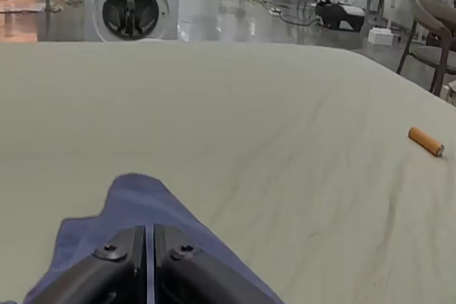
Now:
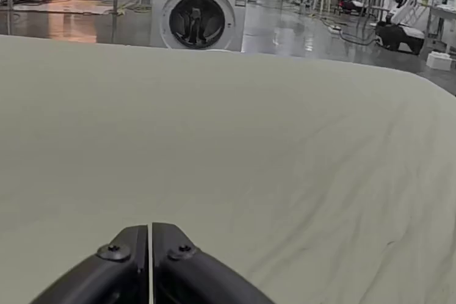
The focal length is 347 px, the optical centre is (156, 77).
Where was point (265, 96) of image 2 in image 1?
[186, 85]
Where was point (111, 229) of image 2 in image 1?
[9, 237]
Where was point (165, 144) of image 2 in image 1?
[74, 143]
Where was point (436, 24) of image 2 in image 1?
[377, 1]
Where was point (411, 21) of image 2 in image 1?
[351, 0]
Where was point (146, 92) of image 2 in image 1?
[62, 89]
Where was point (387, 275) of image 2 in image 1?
[308, 271]
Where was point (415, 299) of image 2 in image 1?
[341, 296]
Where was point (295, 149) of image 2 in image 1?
[212, 138]
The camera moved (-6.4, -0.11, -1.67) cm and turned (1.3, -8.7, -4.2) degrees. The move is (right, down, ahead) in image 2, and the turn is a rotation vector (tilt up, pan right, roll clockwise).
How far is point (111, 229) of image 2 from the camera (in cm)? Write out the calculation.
In image 1: (9, 237)
Lens distortion: too large to triangulate
Estimated depth ≈ 33.4 cm
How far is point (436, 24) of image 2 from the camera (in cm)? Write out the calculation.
In image 1: (377, 1)
Lens distortion: too large to triangulate
Estimated depth ≈ 518.8 cm
